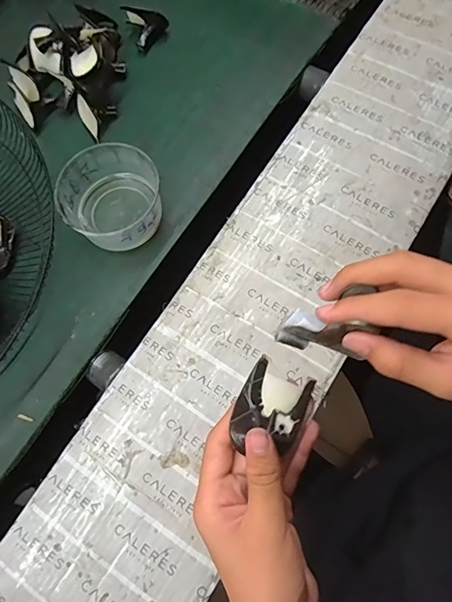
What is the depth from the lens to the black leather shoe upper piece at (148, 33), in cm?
60.8
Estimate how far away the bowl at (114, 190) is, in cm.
50.7
